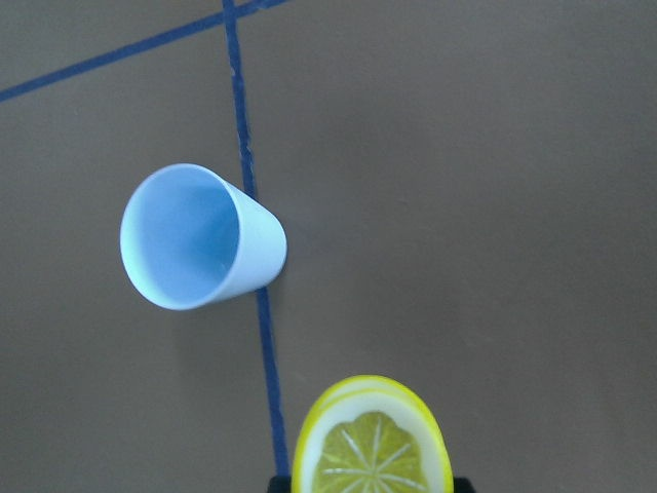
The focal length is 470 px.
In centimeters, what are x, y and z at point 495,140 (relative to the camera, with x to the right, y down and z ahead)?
(10.1, -6.4, 28.9)

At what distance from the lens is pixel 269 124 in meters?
0.336

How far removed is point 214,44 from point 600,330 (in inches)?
12.66

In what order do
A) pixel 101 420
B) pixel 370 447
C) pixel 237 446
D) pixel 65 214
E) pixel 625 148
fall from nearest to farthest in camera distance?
pixel 370 447
pixel 625 148
pixel 237 446
pixel 101 420
pixel 65 214

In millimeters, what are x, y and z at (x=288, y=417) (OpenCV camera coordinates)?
(-27, 114, 314)

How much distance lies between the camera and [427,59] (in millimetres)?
306

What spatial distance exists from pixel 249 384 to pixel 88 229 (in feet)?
0.595

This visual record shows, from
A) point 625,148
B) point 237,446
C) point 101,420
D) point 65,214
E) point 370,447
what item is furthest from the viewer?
point 65,214

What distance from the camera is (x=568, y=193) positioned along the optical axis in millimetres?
275

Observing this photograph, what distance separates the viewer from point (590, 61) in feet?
0.907

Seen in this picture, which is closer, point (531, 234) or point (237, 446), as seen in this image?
point (531, 234)

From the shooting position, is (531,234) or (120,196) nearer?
(531,234)

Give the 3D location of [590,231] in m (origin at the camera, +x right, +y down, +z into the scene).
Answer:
(0.149, -0.008, 0.270)

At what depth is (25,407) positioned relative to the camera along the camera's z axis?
0.380 m

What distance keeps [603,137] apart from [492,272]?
99 mm

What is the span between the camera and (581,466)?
0.264m

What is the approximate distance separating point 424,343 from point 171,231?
17.1 centimetres

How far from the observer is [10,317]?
1.287 feet

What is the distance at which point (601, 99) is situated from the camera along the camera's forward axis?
27.3 cm

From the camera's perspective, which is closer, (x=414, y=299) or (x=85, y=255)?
(x=414, y=299)

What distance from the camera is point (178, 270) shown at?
296 millimetres

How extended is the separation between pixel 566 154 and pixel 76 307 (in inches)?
14.36

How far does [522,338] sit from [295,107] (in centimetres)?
21.0
